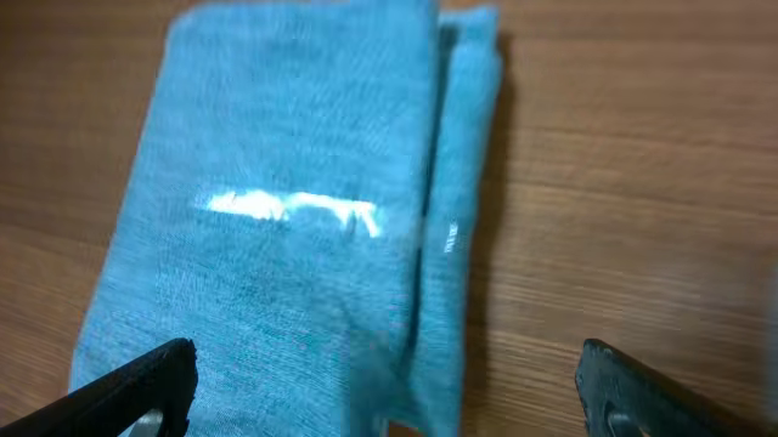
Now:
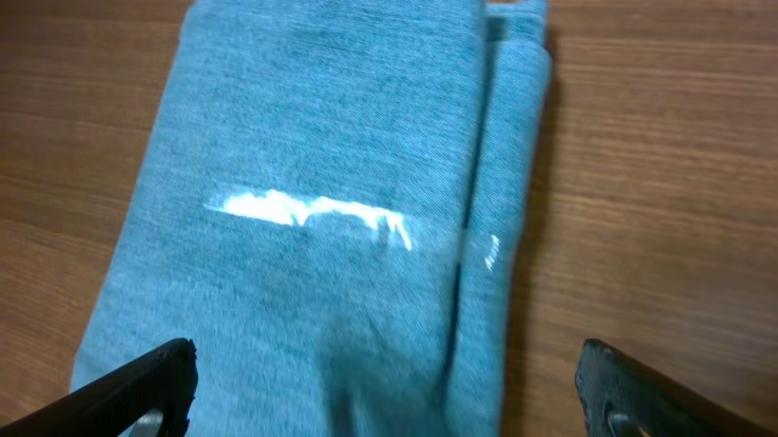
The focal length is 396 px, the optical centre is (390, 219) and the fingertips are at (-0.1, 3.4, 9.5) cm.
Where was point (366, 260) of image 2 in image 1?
[336, 247]
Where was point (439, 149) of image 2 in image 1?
[398, 146]
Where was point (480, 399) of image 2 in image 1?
[442, 370]
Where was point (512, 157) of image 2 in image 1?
[465, 151]
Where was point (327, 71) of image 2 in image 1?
[298, 78]
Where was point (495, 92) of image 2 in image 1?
[449, 93]
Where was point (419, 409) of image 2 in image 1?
[386, 378]
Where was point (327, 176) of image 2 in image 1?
[300, 173]
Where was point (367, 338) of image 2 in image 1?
[337, 317]
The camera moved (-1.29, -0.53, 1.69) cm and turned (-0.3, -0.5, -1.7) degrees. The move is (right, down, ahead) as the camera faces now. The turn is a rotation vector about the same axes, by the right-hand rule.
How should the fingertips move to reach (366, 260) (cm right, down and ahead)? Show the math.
Match in image 1: (336, 247)
Lens distortion: small
Corrected for the turn = (336, 247) rotated by (0.3, 0.5, 1.7) degrees = (339, 243)
Shift in x = 339 − 366 = -27 px
Pixels from centre = 339 − 390 = -51 px
Depth = (focal length × move right − pixels from centre × move ahead) / shift = (396 × (-1.29) − (-51) × 1.69) / (-27) = (-510.84 − (-86.19)) / (-27) = -424.65 / (-27) = 15.7 cm
Right of the camera = (x − centre x) × depth / focal length = (366 − 390) × 15.7 / 396 = -1.0 cm
Down from the camera = (y − centre y) × depth / focal length = (260 − 219) × 15.7 / 396 = 1.6 cm
From the fingertips = (right, down, depth) − fingertips = (-1.0, 1.6, 15.7) − (-0.1, 3.4, 9.5) = (-0.9, -1.8, 6.2) cm
Would closing now pinch that exact spot? no
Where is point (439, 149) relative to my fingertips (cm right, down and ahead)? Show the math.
Match in image 1: (398, 146)
Lens distortion: small
Corrected for the turn = (398, 146) rotated by (0.3, 0.5, 1.7) degrees = (404, 144)
Shift in x = 404 − 439 = -35 px
Pixels from centre = 404 − 390 = 14 px
Depth = (focal length × move right − pixels from centre × move ahead) / shift = (396 × (-1.29) − 14 × 1.69) / (-35) = (-510.84 − 23.66) / (-35) = -534.5 / (-35) = 15.3 cm
Right of the camera = (x − centre x) × depth / focal length = (439 − 390) × 15.3 / 396 = 1.9 cm
Down from the camera = (y − centre y) × depth / focal length = (149 − 219) × 15.3 / 396 = -2.7 cm
From the fingertips = (right, down, depth) − fingertips = (1.9, -2.7, 15.3) − (-0.1, 3.4, 9.5) = (2.0, -6.1, 5.8) cm
Would closing now pinch that exact spot? no
